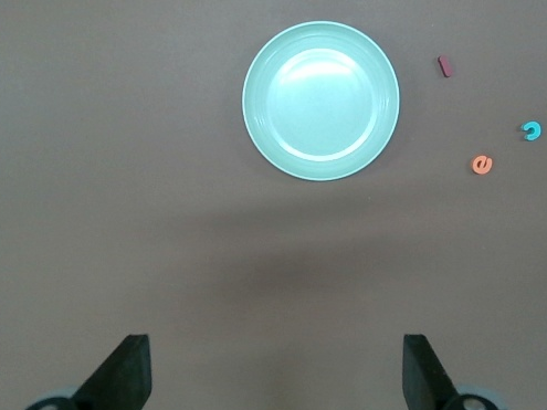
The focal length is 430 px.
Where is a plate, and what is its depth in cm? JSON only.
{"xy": [319, 91], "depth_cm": 55.3}
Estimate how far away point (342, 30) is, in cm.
52.3
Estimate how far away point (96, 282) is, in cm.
59.7
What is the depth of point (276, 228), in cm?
58.8
